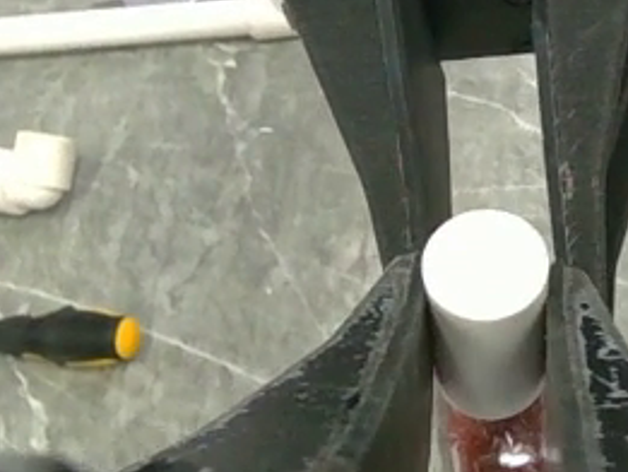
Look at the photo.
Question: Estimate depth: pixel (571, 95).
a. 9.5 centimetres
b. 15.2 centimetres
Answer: b

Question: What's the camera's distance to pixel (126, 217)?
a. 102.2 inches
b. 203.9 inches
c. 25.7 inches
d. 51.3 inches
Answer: c

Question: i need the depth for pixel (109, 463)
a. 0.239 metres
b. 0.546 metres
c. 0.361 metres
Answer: b

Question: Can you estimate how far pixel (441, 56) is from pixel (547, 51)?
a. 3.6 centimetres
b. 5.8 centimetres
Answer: b

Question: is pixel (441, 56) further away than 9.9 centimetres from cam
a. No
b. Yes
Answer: b

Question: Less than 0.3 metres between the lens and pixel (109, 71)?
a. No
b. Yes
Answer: a

